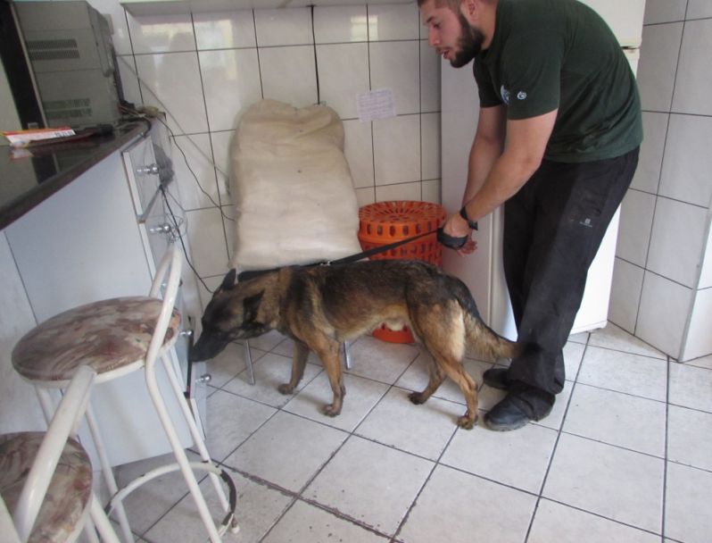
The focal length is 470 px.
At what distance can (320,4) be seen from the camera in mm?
1949

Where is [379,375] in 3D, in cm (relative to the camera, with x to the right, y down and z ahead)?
(10, 43, 193)

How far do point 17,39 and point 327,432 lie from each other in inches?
63.4

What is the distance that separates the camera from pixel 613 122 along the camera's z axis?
4.56 feet

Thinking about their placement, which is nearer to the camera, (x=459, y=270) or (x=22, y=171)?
(x=22, y=171)

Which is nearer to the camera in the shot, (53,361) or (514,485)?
(53,361)

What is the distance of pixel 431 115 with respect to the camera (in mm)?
2252

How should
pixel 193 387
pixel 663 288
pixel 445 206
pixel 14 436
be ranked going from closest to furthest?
pixel 14 436
pixel 193 387
pixel 663 288
pixel 445 206

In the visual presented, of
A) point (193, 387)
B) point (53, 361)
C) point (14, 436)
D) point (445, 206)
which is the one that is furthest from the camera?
point (445, 206)

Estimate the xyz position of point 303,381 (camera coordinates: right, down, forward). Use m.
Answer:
(-0.21, 0.45, 1.93)

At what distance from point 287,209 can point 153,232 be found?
61 cm

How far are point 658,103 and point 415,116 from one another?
3.22 ft

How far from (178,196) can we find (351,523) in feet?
4.90

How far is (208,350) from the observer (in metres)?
1.55

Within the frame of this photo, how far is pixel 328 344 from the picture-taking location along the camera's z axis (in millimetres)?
1652

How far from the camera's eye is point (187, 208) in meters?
2.11

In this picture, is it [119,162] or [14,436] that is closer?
[14,436]

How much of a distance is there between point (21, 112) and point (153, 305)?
103 centimetres

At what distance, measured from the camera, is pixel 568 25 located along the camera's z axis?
49.8 inches

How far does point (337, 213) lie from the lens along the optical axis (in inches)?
75.5

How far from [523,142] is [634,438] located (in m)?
1.00

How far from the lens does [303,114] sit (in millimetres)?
1989

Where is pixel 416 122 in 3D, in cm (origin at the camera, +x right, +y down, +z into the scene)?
(29, -71, 224)
